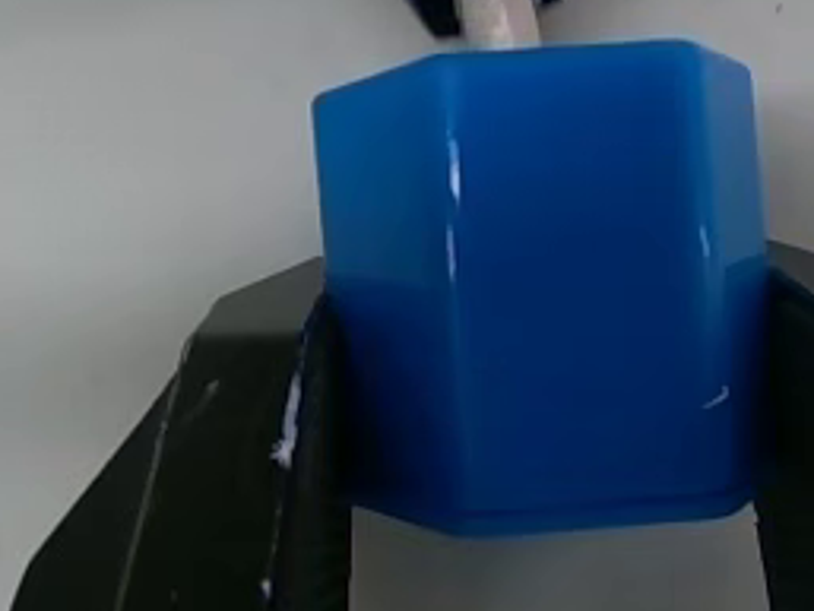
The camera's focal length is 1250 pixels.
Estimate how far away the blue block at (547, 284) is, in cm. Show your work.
Physical size ~ 3.0 cm
Endpoints: (529, 50), (566, 530)
Apparent size = sqrt((566 - 529)**2 + (530 - 50)**2) = 481 px
Distance from the camera = focal length * physical size / apparent size = 1250 * 3.0 / 481 = 7.8 cm
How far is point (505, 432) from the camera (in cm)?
7.7
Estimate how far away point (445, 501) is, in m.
0.078
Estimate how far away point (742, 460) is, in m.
0.079
